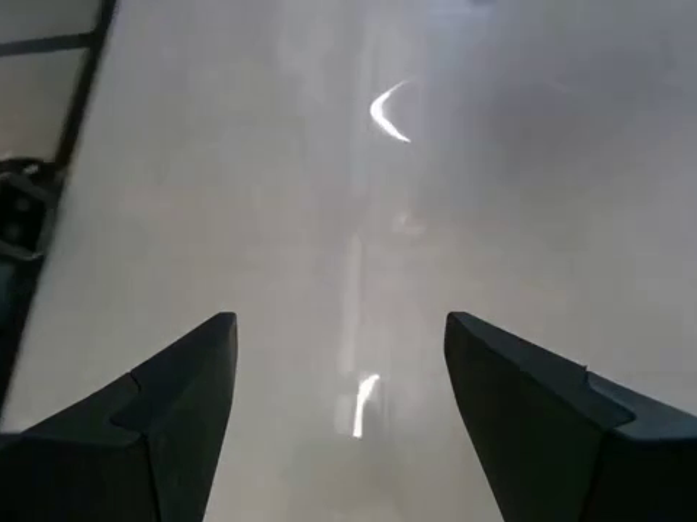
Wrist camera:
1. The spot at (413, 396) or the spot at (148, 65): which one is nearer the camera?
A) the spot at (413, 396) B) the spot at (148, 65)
A
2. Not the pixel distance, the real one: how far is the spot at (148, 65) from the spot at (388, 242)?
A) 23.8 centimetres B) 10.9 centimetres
A
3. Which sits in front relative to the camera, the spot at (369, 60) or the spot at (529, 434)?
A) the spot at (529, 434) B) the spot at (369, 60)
A
